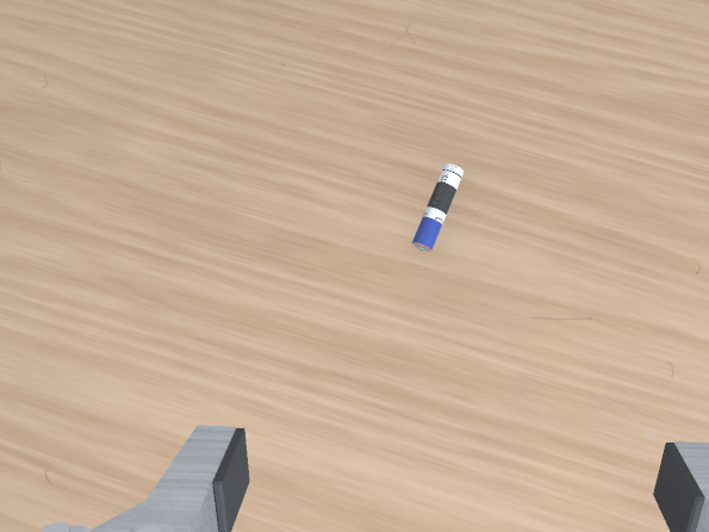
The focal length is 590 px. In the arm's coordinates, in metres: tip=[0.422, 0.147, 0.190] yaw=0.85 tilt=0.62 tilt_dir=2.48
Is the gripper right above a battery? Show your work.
Battery: pixel (437, 208)
Spot straight below the gripper: (445, 421)
Gap right in the image ≈ -0.006 m
Gap up in the image ≈ 0.100 m
Image right, in the arm's axes = (cos(yaw), sin(yaw)) = (cos(0.85), sin(0.85)) = (0.660, 0.751)
Image up, in the arm's axes = (-sin(yaw), cos(yaw)) = (-0.751, 0.660)
Move = gap right * image right + gap up * image up = -0.006 * (0.660, 0.751) + 0.100 * (-0.751, 0.660) = (-0.079, 0.061) m
Goal = tip + move = (0.422, 0.147) + (-0.079, 0.061) = (0.343, 0.208) m
Length of the move = sqrt((-0.079)^2 + 0.061^2) = 0.100 m
Lined up (within 0.02 m)? 0.100 >= 0.02, so no
